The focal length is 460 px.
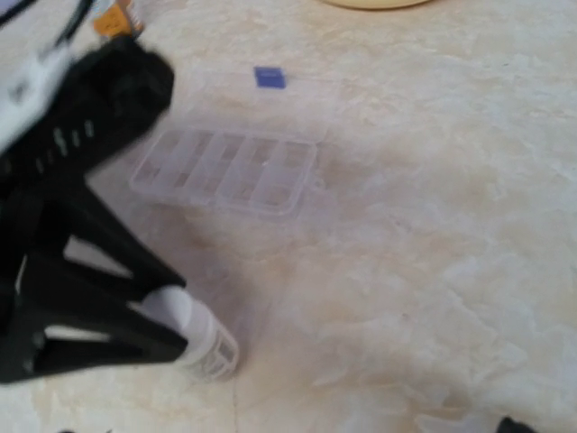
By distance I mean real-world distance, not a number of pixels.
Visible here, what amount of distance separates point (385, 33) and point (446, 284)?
24.6 cm

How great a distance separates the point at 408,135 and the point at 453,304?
13.0cm

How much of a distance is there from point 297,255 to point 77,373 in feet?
0.514

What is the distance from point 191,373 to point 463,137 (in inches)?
9.25

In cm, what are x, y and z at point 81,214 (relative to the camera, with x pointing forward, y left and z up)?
(18.1, 8.4, 0.1)

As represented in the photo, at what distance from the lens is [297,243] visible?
0.941 ft

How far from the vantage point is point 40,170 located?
0.123 metres

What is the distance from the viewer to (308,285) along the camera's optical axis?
269 mm

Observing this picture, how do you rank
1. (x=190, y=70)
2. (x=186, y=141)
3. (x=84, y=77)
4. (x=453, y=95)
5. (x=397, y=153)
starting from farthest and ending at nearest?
1. (x=190, y=70)
2. (x=186, y=141)
3. (x=453, y=95)
4. (x=397, y=153)
5. (x=84, y=77)

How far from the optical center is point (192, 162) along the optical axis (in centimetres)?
34.5

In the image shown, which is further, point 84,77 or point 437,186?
point 437,186

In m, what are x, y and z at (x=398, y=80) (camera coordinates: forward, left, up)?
(0.353, -0.091, 0.108)

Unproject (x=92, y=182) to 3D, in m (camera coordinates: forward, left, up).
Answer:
(0.356, 0.155, 0.028)

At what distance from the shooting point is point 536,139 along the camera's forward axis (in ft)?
0.968

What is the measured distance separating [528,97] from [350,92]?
13.8 cm

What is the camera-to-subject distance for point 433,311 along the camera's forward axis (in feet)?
0.803

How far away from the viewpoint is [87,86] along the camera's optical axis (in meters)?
0.108

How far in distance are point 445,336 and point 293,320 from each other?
0.279 feet

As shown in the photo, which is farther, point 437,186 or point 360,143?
point 360,143

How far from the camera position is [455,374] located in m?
0.223

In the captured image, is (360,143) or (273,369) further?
(360,143)

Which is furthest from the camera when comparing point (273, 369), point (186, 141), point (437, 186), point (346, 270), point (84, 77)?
point (186, 141)

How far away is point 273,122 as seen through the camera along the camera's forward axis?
13.87 inches
